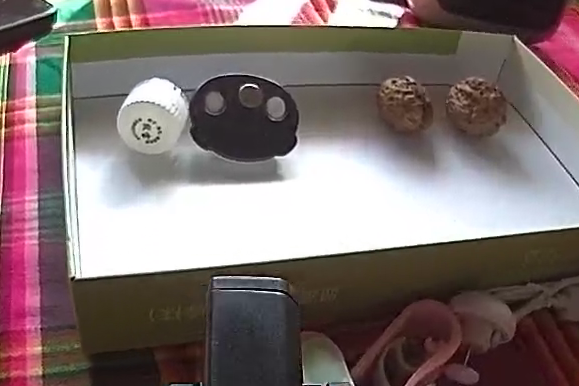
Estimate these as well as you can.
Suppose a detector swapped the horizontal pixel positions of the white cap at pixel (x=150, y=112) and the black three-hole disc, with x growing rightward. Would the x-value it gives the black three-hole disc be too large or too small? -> Too small
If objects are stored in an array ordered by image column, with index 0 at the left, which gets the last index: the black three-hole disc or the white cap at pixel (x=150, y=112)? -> The black three-hole disc
